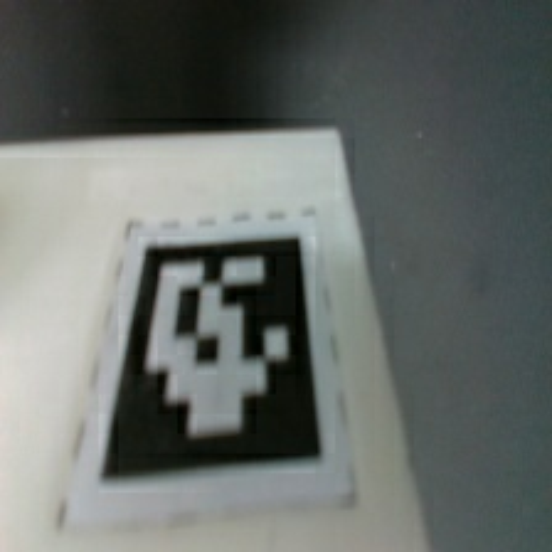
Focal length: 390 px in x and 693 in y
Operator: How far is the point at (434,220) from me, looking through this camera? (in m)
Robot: 0.127
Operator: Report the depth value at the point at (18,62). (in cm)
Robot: 10.5
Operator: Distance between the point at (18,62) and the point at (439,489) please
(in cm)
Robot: 18.8
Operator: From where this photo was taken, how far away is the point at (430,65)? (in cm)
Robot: 10.8
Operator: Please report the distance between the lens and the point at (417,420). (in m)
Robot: 0.165
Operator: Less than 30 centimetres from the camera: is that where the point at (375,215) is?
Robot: Yep.
